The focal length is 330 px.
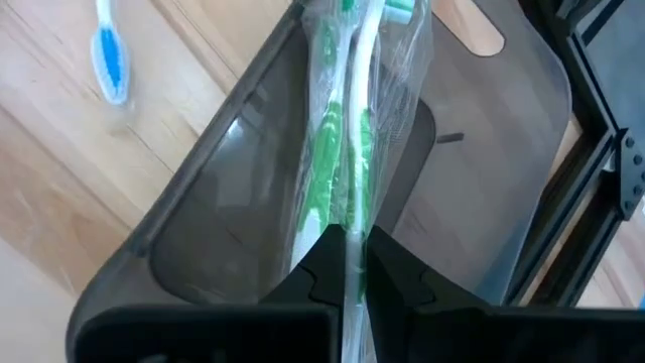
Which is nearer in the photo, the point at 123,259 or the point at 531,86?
the point at 123,259

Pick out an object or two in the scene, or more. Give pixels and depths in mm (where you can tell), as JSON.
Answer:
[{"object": "bin", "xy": [202, 202], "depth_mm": 165}, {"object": "green-and-white toothbrush", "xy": [328, 151]}]

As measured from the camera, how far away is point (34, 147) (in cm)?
13.8

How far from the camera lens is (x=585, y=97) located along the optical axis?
0.941ft

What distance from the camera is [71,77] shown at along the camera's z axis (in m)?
0.14

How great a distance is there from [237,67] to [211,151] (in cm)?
4.8

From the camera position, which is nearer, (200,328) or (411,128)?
(200,328)

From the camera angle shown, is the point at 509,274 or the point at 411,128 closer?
the point at 411,128

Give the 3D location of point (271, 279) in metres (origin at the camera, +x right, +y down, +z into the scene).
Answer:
(-0.027, 0.053, 0.179)

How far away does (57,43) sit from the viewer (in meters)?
0.14

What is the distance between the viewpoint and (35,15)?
14.0 centimetres

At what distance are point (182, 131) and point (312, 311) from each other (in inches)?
5.90

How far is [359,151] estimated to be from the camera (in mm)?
106

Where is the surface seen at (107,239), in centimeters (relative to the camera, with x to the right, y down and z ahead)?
(-9.8, 2.6, 14.9)

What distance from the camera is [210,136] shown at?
168 millimetres

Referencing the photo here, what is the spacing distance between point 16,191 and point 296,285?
0.14 meters

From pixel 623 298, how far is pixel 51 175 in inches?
18.53

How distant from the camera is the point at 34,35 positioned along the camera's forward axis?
139mm
